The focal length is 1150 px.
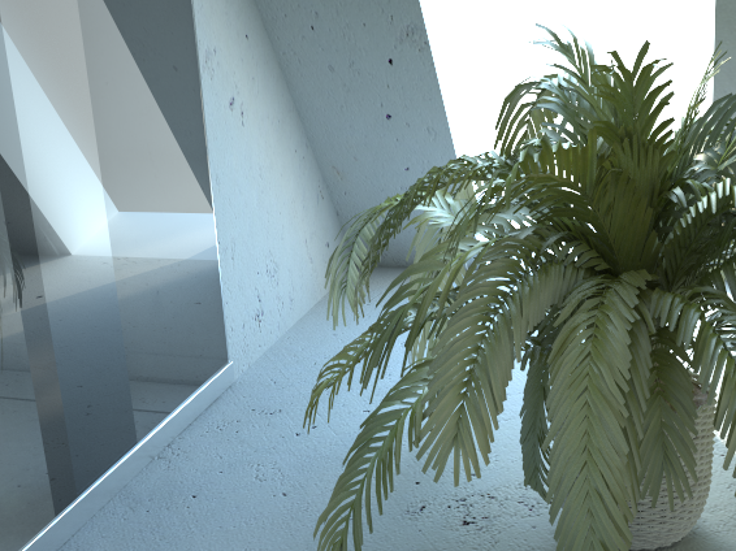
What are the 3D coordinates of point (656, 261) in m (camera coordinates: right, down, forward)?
(0.46, -0.02, 1.92)

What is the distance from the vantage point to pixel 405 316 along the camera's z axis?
6.00ft

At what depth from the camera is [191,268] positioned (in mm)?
2649

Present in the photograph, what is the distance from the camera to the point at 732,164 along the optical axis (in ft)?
6.29

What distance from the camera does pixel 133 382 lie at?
2.40 metres

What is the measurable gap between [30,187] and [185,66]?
0.67 metres

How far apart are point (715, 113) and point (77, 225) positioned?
1148 millimetres

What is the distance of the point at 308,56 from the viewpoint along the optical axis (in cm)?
306

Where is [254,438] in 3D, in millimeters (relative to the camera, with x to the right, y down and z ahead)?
(-256, 367, 2568)

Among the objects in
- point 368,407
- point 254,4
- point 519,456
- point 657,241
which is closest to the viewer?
point 657,241

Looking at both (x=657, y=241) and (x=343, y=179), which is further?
(x=343, y=179)

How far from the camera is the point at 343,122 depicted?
3.24 m

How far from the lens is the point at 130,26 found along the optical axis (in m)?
2.35

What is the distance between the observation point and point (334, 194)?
352 cm

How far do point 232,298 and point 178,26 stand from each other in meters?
0.69

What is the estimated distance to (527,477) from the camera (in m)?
1.93

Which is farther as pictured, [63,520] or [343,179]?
[343,179]

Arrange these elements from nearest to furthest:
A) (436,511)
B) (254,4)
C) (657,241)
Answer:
(657,241)
(436,511)
(254,4)

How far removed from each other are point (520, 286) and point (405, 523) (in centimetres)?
64

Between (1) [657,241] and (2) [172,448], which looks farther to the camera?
(2) [172,448]

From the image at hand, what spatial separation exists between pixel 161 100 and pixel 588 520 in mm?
1346

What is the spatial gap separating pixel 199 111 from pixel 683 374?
1334 mm

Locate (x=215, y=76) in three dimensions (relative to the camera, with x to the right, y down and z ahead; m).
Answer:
(-0.36, -0.47, 2.73)
